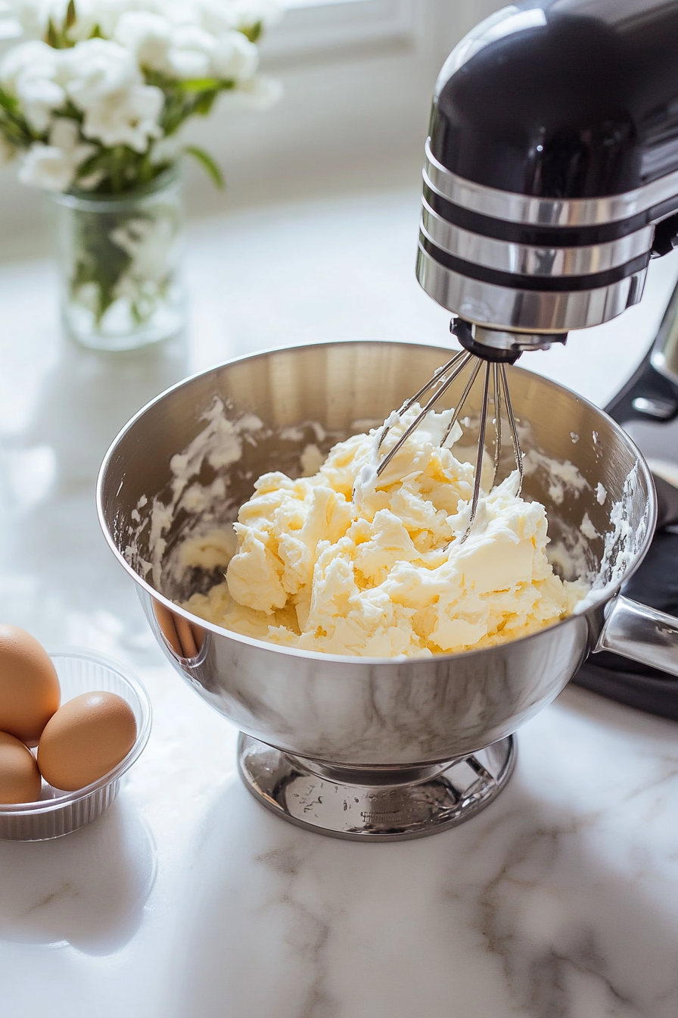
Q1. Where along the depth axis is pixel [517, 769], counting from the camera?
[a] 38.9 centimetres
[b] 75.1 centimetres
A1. b

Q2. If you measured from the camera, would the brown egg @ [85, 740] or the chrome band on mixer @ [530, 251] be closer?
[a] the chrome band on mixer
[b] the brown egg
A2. a

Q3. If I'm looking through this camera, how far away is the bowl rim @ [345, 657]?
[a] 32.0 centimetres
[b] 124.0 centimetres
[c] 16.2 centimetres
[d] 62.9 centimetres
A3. d

